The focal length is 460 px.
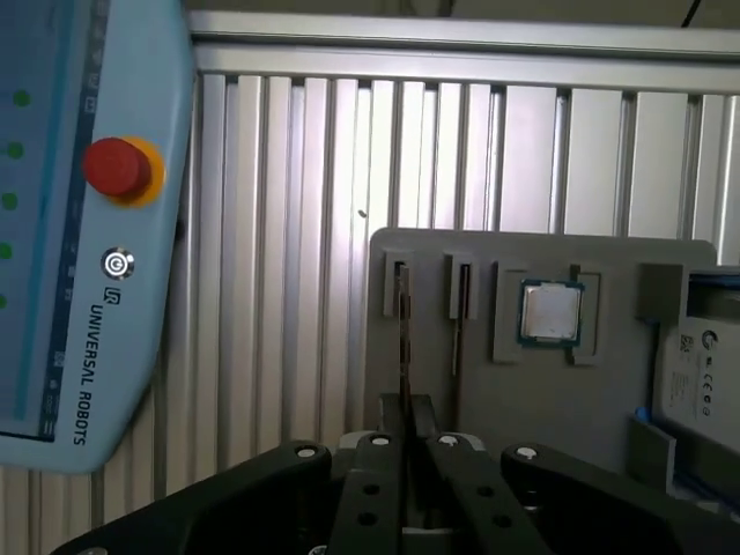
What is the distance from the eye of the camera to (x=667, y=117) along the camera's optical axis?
0.892 ft

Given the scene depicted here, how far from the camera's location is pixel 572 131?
0.273 meters

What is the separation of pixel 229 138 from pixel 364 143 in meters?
0.082

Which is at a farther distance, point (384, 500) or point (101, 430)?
point (101, 430)

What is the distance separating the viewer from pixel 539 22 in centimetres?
26.9

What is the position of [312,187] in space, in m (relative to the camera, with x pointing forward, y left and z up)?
(0.276, 0.035, 0.057)

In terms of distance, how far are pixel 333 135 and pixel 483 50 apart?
105 millimetres

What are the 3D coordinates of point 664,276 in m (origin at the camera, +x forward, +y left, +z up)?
(0.247, -0.160, 0.003)

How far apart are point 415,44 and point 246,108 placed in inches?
4.25

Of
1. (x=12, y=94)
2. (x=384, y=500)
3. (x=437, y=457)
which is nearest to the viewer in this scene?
(x=384, y=500)

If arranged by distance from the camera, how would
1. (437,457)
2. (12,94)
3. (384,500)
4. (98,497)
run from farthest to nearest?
1. (98,497)
2. (12,94)
3. (437,457)
4. (384,500)

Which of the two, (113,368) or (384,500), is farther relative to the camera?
(113,368)

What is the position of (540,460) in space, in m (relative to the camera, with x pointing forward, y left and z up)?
(0.103, -0.038, -0.040)

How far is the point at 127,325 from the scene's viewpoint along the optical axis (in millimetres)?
248

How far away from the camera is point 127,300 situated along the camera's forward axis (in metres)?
0.247

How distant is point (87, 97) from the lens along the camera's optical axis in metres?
0.244

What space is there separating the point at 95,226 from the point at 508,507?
9.79 inches

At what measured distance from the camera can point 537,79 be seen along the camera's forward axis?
271 mm

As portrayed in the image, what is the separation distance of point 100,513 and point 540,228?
1.085ft

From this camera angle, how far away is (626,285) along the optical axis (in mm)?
269

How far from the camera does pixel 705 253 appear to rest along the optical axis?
0.270 m

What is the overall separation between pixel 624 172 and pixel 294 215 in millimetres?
203
